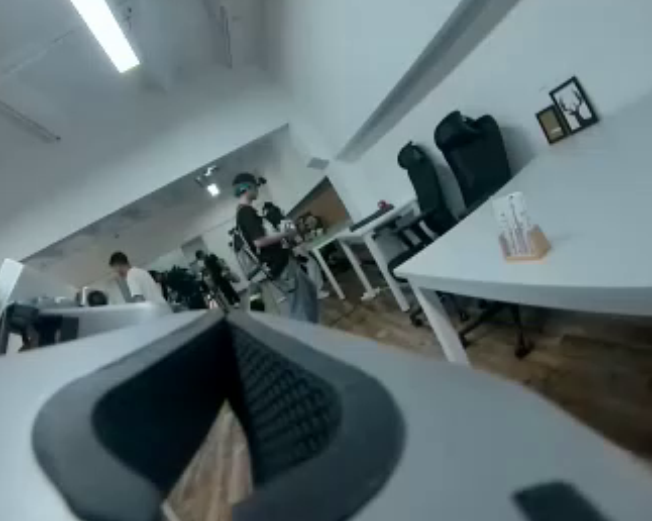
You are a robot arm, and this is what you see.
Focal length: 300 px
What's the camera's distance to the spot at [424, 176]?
2.02 m

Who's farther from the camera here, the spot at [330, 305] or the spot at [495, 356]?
The spot at [330, 305]

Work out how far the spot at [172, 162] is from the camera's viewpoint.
2.80 m

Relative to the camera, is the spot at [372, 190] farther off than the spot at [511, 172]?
Yes

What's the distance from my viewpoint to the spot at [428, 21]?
1.13 m

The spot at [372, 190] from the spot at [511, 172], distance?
1.68 m

